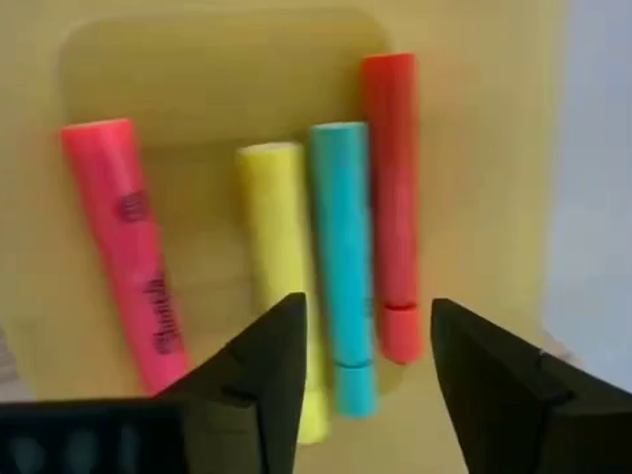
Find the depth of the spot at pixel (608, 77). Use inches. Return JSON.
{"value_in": 7.4}
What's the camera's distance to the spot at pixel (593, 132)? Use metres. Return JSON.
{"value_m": 0.194}
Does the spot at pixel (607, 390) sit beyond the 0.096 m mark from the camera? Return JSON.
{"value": false}
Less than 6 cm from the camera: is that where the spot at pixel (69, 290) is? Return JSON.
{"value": false}
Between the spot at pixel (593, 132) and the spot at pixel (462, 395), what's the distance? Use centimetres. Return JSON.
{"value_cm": 16.9}
